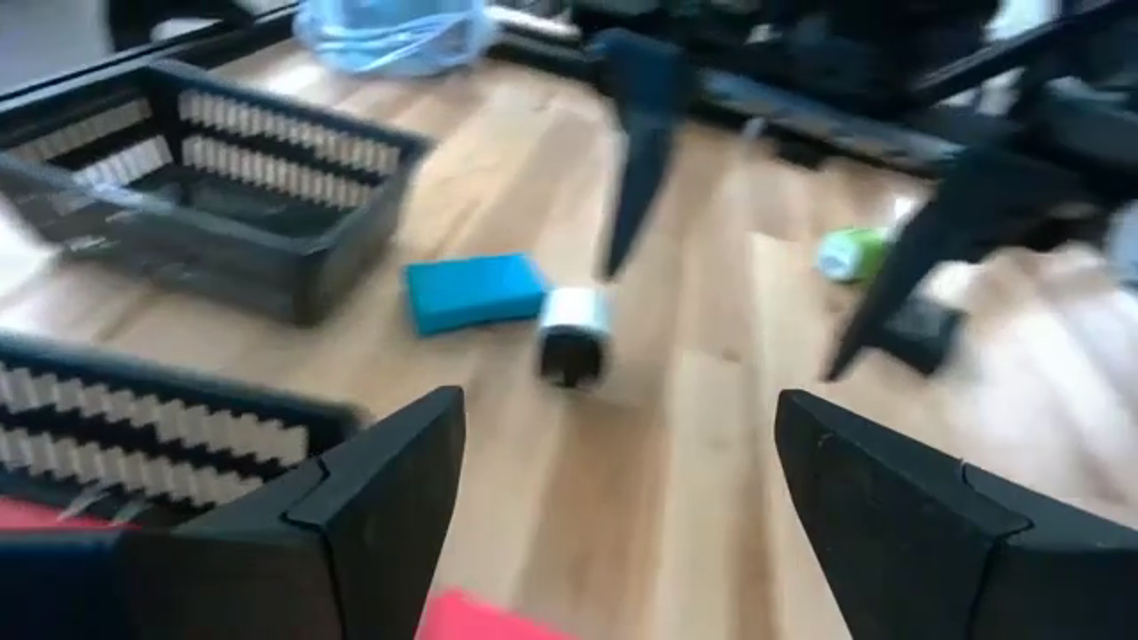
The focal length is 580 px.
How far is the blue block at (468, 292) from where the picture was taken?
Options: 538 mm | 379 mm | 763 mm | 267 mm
267 mm

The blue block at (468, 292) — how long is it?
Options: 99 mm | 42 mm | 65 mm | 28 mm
65 mm

